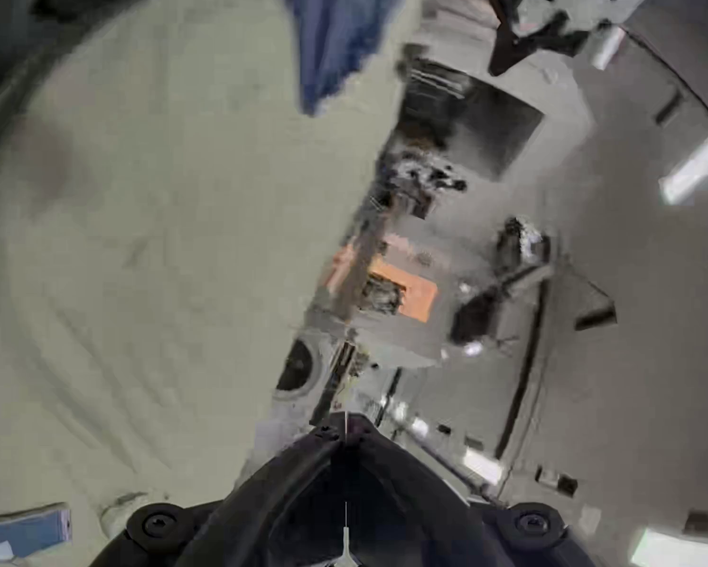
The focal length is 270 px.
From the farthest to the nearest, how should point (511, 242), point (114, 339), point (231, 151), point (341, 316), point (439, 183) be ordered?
point (511, 242)
point (439, 183)
point (341, 316)
point (231, 151)
point (114, 339)

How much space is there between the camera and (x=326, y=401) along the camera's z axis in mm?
1527

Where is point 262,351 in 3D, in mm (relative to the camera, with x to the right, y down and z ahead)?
(-260, 191, 720)

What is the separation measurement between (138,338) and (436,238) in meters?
6.849

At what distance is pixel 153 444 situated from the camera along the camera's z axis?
0.988ft

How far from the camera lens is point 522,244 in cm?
536.9

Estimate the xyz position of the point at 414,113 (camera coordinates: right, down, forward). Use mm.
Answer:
(1193, -3288, 4504)

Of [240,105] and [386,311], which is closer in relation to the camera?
[240,105]

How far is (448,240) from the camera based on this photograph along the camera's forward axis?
658.1 centimetres

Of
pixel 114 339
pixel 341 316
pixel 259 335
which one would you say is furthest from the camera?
pixel 341 316

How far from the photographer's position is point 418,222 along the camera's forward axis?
6.623m

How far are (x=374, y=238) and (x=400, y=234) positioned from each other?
5100mm

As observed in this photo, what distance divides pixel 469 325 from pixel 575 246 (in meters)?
3.626

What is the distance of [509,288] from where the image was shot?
5.552 m

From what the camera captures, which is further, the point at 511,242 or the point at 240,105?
the point at 511,242

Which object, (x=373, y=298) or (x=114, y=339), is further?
(x=373, y=298)

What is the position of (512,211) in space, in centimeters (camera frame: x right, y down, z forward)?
(346.9, -161.5, 516.4)

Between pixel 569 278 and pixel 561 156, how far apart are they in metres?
3.276

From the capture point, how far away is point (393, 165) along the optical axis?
384.2 centimetres

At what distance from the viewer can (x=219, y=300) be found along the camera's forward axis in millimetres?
410

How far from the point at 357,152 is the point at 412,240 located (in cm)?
589.5

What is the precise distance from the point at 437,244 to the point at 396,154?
3244 mm

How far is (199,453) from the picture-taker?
482mm
